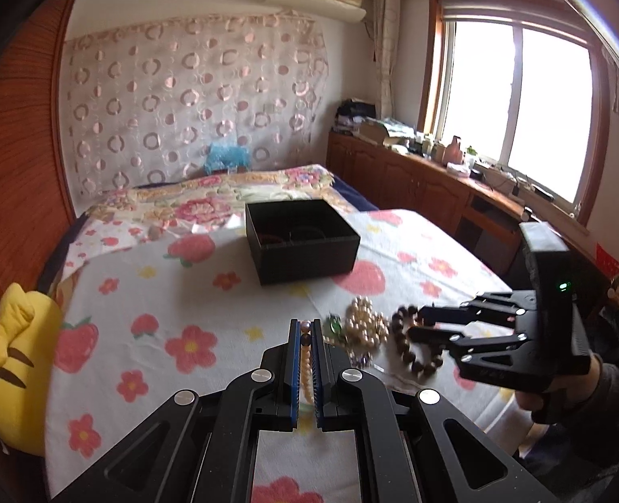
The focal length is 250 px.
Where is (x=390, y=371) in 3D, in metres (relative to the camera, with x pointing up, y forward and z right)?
(-0.116, 0.213, 0.079)

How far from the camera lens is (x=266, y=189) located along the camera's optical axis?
1.296 metres

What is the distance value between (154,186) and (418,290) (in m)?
1.438

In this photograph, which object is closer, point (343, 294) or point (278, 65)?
point (343, 294)

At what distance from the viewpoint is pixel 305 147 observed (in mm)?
2185

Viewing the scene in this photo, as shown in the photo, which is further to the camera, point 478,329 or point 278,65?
point 278,65

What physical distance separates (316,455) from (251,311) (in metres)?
0.165

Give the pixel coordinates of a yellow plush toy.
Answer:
(15, 366)

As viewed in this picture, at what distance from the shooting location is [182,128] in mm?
1628

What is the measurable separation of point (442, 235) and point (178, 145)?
78.49 inches

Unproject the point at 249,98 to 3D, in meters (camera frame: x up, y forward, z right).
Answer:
(1.287, 1.746, -0.488)

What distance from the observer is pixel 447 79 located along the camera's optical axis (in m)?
1.472

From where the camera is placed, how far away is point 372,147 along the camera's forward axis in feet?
5.847

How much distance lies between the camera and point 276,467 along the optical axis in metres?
0.131

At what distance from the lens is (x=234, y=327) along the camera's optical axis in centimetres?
24.0

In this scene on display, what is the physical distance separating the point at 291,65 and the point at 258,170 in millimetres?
1013

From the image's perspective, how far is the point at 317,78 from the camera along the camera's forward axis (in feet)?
6.051

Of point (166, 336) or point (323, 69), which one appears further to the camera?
point (323, 69)
